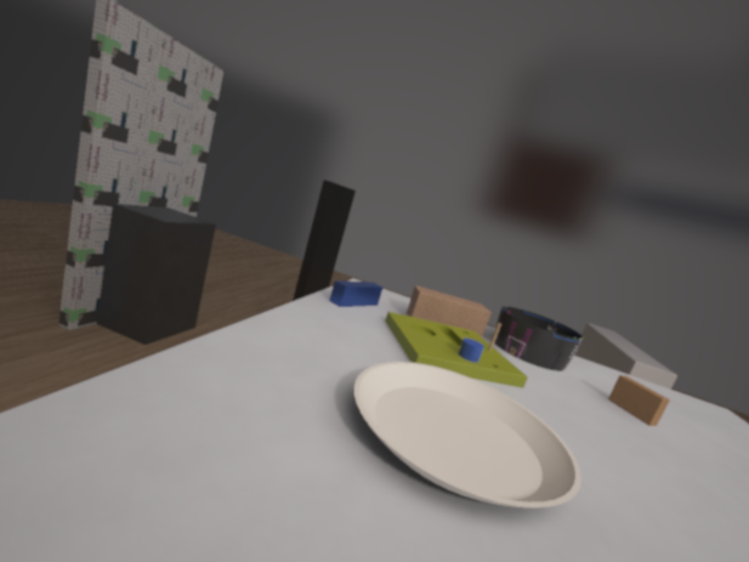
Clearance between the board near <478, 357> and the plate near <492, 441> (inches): 1.3
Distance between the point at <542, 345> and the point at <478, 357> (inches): 5.9
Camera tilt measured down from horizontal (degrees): 11
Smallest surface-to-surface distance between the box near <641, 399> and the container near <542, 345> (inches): 2.7
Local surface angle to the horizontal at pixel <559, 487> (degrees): 42
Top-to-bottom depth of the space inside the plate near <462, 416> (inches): 0.6
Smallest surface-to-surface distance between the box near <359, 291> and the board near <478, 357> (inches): 2.1
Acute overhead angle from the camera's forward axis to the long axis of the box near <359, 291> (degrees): 36
